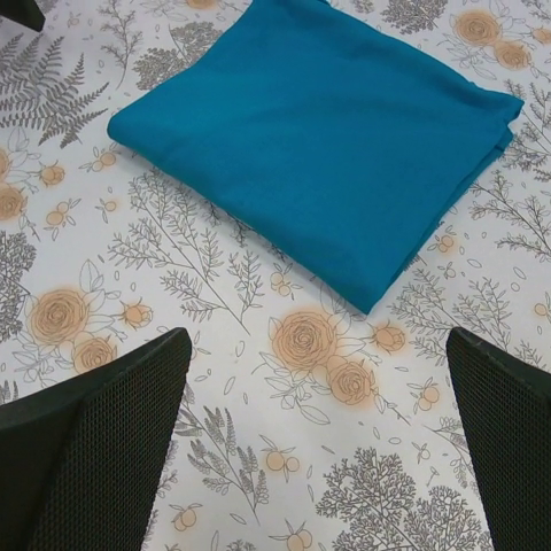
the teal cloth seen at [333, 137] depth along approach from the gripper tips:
7.9 in
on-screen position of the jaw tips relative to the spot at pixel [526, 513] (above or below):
above
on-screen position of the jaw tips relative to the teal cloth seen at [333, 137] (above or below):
below
